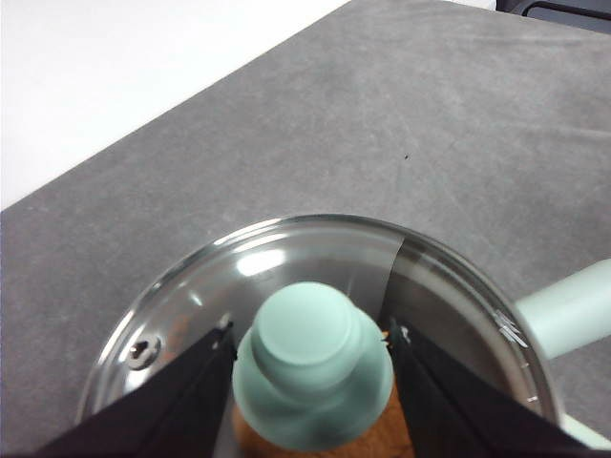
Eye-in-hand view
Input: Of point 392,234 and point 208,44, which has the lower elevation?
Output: point 208,44
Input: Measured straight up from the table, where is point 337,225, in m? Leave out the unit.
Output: 0.138
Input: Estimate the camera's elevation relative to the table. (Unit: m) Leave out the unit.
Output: 0.290
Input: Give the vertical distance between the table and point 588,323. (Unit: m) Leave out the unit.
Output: 0.114
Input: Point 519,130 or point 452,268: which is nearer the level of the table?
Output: point 519,130
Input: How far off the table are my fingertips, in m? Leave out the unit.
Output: 0.178
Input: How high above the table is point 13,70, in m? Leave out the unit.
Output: 0.110
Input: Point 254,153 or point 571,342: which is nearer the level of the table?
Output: point 254,153
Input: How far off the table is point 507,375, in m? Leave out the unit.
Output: 0.134
